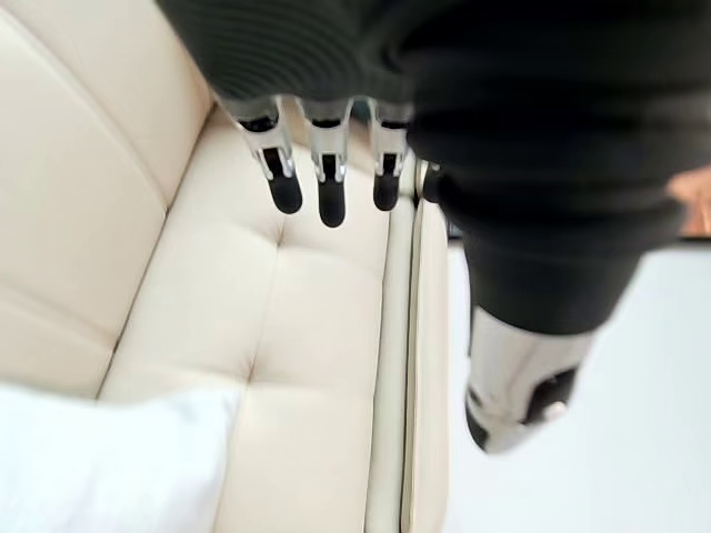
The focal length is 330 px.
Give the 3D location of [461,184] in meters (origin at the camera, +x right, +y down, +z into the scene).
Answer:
(0.020, -0.018, 0.069)

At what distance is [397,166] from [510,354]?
125 millimetres

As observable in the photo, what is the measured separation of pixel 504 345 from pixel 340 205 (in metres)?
0.142

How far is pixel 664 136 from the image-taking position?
5.1 cm

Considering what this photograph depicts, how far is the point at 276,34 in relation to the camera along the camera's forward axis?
7.0 cm

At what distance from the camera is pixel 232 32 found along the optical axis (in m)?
0.072

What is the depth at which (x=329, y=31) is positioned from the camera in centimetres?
6.6

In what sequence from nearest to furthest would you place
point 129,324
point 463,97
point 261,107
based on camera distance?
point 463,97, point 261,107, point 129,324

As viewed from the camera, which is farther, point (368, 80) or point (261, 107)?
point (261, 107)

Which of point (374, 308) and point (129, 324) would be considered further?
point (374, 308)

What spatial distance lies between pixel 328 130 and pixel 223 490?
1.319 ft

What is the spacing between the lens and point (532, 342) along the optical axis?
0.079m

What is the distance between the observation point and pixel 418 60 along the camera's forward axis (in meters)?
0.060

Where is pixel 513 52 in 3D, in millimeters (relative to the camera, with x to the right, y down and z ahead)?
(22, -33, 50)

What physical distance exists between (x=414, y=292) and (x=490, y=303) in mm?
553

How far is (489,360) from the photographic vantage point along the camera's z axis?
0.295ft

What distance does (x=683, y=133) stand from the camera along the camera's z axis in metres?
0.051
